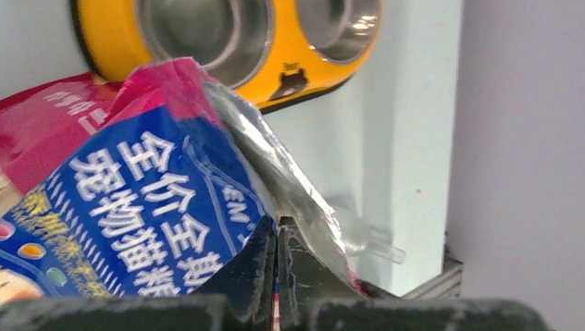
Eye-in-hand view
Camera distance of the bag at pixel [137, 204]?
(1) 16.8 cm
(2) 34.2 cm
Answer: (1) 16.8 cm
How far off is the spot at [406, 110] from whoever took this picture?
(1) 65.5 cm
(2) 20.5 cm
(3) 36.7 cm
(4) 117.2 cm
Answer: (1) 65.5 cm
Measure the straight-line distance from the spot at [147, 132] to the bag at pixel [137, 204].
(1) 1.9 cm
(2) 3.3 cm
(3) 1.1 cm
Answer: (2) 3.3 cm
Let me know the depth of the spot at [459, 182].
(1) 29.1 cm
(2) 83.6 cm
(3) 141.8 cm
(4) 49.3 cm
Answer: (2) 83.6 cm
Tell me if the spot at [356, 206] is nearer to the camera than 100 cm.
(1) Yes
(2) No
Answer: (1) Yes
is the spot at [282, 9] closer than 90 cm to the camera
(1) Yes
(2) No
Answer: (1) Yes
Find out if the spot at [174, 133] is farther than 40 cm from the camera
(1) No
(2) Yes
Answer: (1) No
